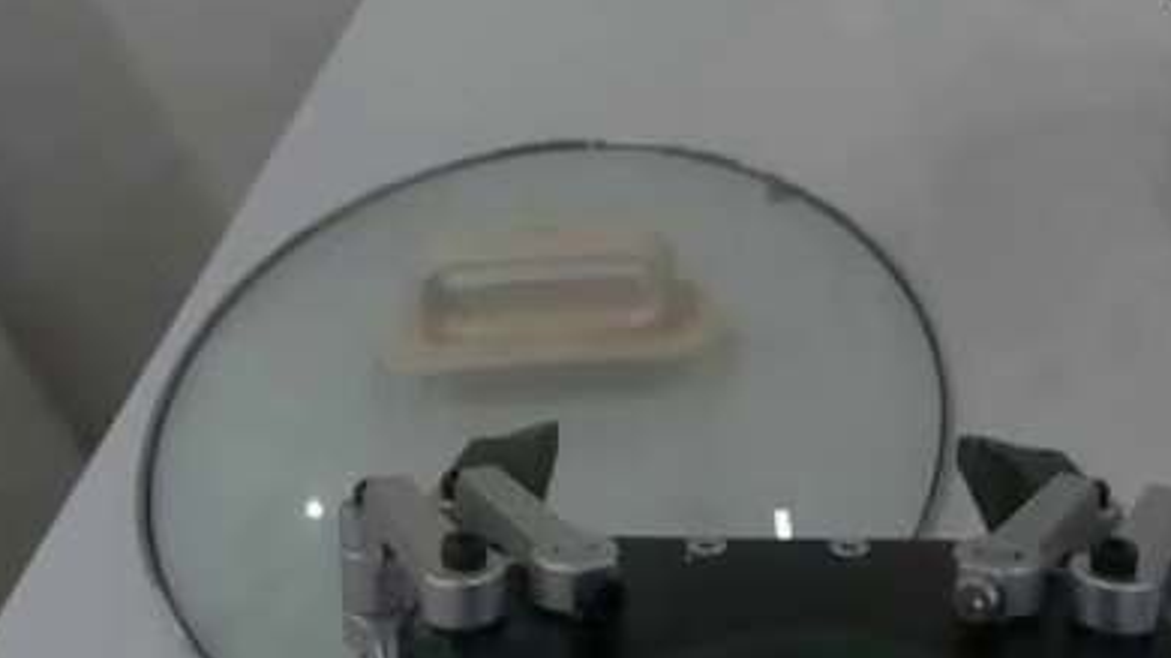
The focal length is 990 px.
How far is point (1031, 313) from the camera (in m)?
0.385
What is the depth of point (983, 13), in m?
0.568
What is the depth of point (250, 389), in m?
0.352
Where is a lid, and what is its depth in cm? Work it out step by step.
Pixel: (626, 292)
Opposite edges: (151, 566), (889, 261)
Apparent size = sqrt((889 - 151)^2 + (566 - 261)^2) = 799 px
Actual size: about 27.9 cm
Distance = focal length * actual size / apparent size = 990 * 27.9 / 799 = 34.6 cm
